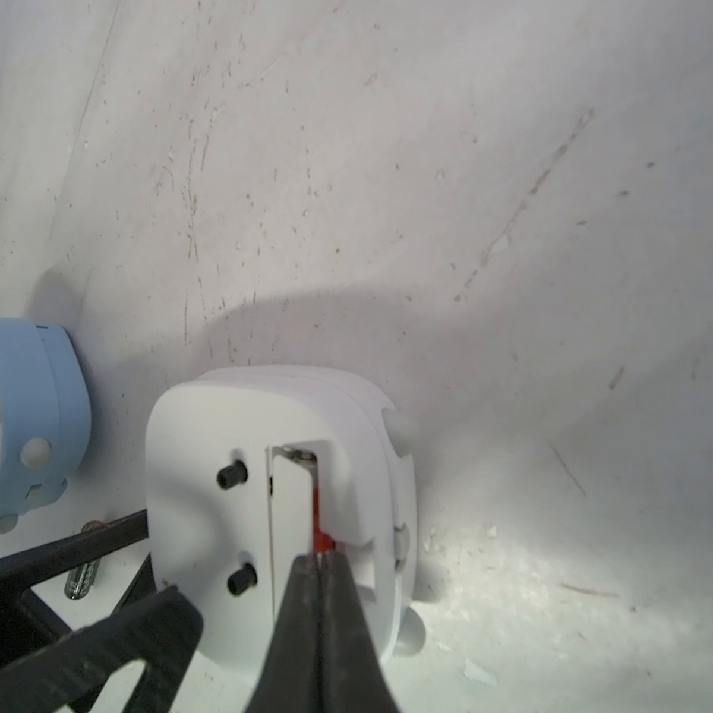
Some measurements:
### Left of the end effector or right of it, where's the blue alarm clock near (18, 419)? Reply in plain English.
left

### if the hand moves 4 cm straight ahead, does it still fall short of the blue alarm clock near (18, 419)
yes

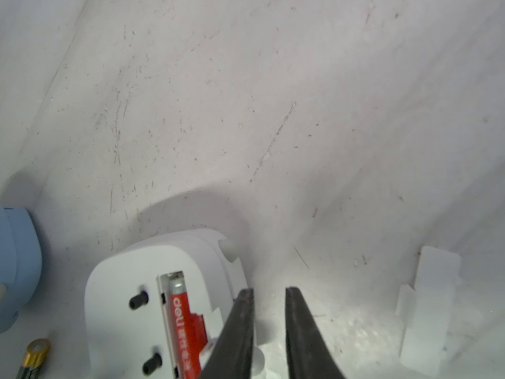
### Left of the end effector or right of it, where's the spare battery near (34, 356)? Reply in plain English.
left

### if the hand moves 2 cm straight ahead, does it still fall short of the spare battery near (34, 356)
yes

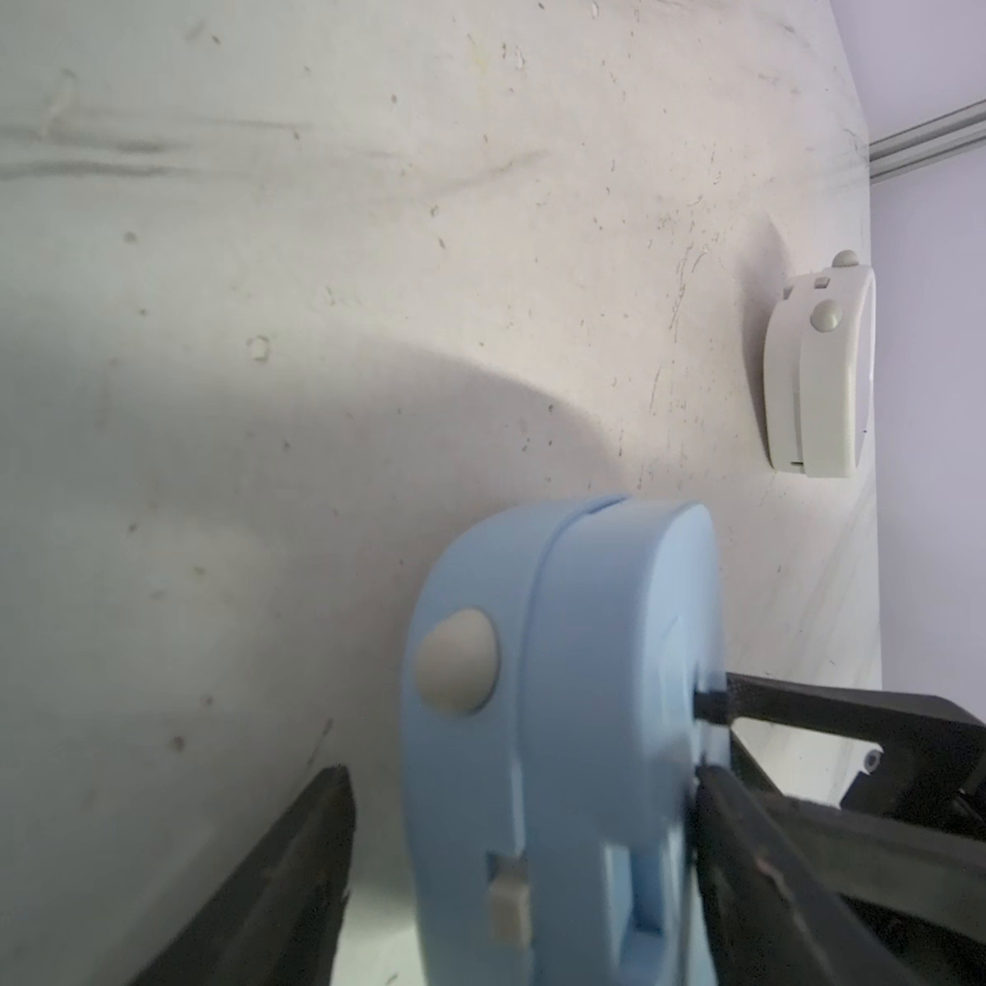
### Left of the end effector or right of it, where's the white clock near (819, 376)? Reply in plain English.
right

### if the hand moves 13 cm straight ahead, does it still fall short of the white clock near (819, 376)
yes

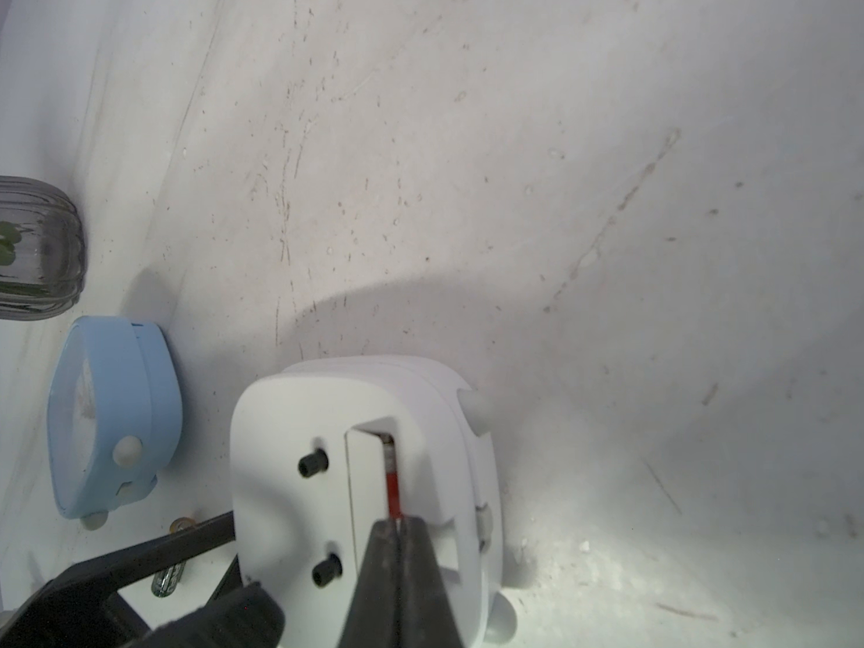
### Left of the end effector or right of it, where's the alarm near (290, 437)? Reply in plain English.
left

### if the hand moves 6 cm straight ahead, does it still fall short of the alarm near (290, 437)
no

